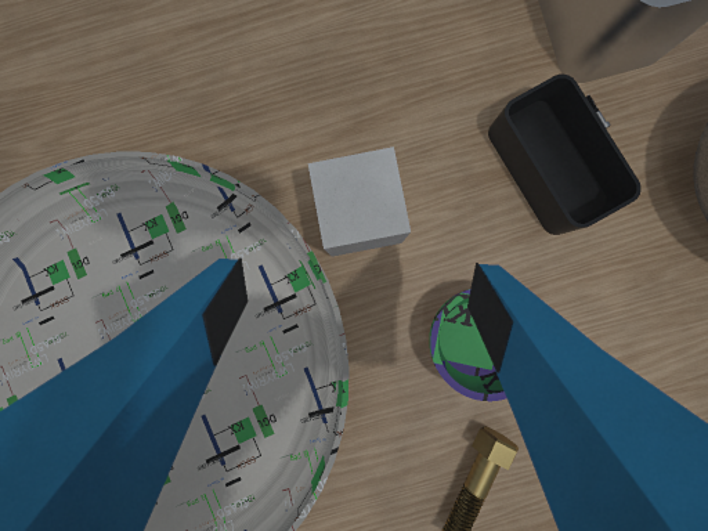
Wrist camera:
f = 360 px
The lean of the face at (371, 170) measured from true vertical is 90°.
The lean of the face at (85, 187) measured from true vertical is 49°.
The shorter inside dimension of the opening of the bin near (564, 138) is 3.6 cm.
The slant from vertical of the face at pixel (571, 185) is 90°.
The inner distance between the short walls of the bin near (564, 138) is 6.9 cm.
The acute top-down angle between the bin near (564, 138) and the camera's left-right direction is 61°.
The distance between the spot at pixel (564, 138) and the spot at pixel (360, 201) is 12.7 cm.
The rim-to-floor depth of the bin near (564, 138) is 2.2 cm.
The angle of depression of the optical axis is 86°.
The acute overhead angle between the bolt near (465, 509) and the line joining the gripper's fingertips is 65°.
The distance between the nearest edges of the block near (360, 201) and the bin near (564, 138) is 6.0 cm.
